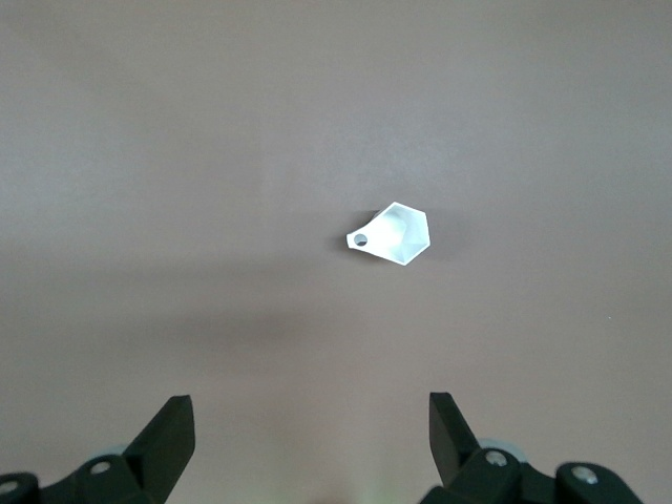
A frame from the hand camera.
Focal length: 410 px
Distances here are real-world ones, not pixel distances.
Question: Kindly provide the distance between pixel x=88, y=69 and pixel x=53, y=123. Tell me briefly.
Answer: Around 9.9 cm.

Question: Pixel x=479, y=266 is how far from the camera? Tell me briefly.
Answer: Maybe 65.2 cm.

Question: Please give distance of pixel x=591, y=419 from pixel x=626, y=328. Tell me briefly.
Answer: Looks like 16.8 cm.

